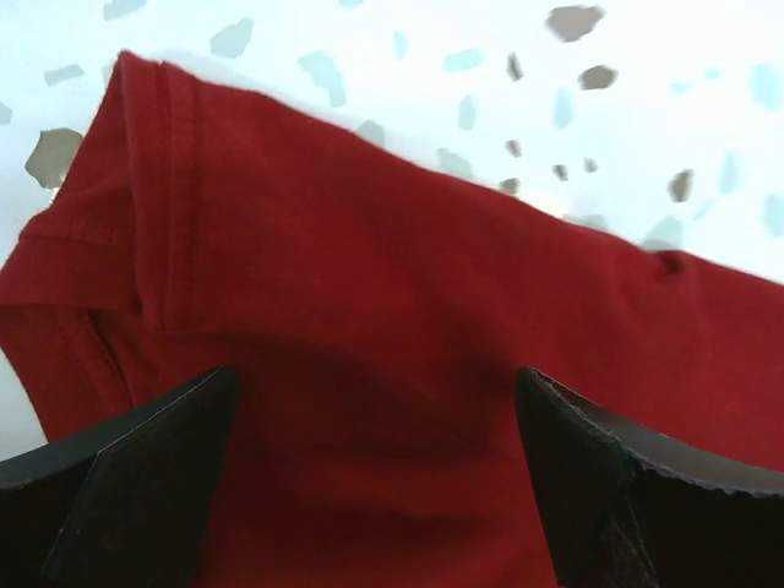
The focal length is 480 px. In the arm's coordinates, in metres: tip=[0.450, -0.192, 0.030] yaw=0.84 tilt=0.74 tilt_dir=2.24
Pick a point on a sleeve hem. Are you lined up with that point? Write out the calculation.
Sleeve hem: pixel (172, 196)
Spot straight below the gripper: (372, 375)
Gap right in the picture ~ -0.056 m
Gap up in the picture ~ 0.053 m
Picture right, in the arm's axes = (cos(yaw), sin(yaw)) = (cos(0.84), sin(0.84)) = (0.667, 0.745)
Picture up, in the arm's axes = (-sin(yaw), cos(yaw)) = (-0.745, 0.667)
Move = gap right * picture right + gap up * picture up = -0.056 * (0.667, 0.745) + 0.053 * (-0.745, 0.667) = (-0.077, -0.006) m
New position = tip + move = (0.450, -0.192) + (-0.077, -0.006) = (0.373, -0.198) m
Distance to move = sqrt((-0.077)**2 + (-0.006)**2) = 0.077 m
Lined up (within 0.02 m)? 0.077 >= 0.02, so no
